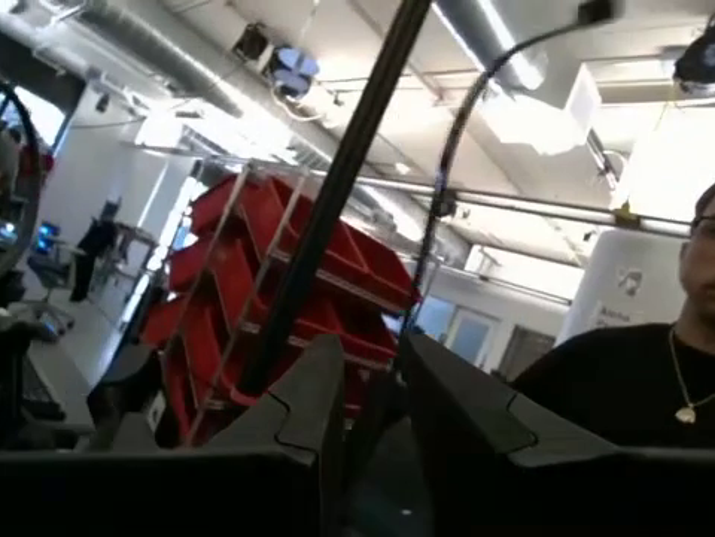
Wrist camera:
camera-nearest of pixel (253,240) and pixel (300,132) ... Pixel (253,240).
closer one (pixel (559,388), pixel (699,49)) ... Pixel (559,388).
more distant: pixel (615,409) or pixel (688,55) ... Pixel (688,55).
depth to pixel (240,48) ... 3.91 metres.
